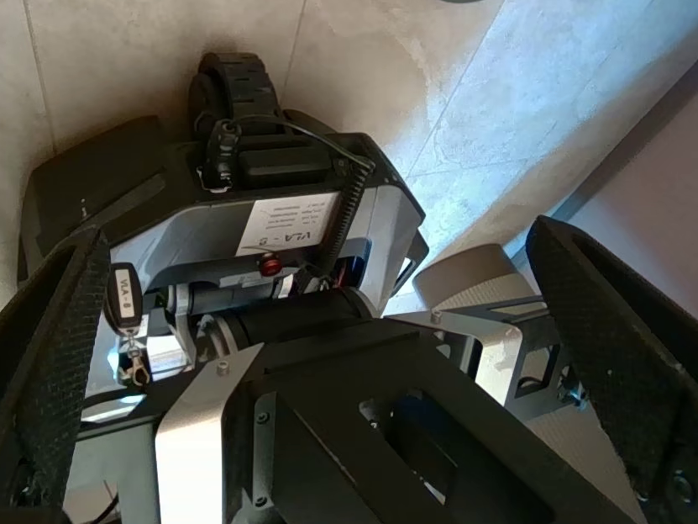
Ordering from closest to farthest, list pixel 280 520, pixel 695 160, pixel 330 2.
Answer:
1. pixel 280 520
2. pixel 330 2
3. pixel 695 160

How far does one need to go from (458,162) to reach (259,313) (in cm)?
62.1

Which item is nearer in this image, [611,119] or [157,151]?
[157,151]

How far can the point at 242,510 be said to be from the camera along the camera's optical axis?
44.4cm

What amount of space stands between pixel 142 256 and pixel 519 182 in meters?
0.898

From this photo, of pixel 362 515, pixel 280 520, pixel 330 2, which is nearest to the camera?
pixel 362 515

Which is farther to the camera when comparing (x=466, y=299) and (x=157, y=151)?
(x=466, y=299)

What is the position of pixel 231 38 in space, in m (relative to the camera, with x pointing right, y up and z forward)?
(-0.136, 0.256, 0.615)

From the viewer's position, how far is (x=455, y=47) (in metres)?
0.786

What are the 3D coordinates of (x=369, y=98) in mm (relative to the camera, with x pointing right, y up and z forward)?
(25, 233, 794)

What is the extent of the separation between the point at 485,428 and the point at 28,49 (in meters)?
0.549

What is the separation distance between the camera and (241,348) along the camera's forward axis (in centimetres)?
47.8

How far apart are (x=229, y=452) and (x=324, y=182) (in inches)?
10.44

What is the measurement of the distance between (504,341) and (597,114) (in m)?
0.727

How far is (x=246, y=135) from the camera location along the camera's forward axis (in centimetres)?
53.0

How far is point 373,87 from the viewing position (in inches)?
30.77

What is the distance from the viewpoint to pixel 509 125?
3.281 ft

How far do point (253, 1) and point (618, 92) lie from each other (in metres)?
0.740

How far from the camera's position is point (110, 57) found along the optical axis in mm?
567

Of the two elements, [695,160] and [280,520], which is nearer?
[280,520]

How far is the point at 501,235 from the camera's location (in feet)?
4.503

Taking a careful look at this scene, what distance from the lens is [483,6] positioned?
2.451 ft

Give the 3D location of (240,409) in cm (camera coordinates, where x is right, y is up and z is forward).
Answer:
(-8.2, -11.1, 40.5)
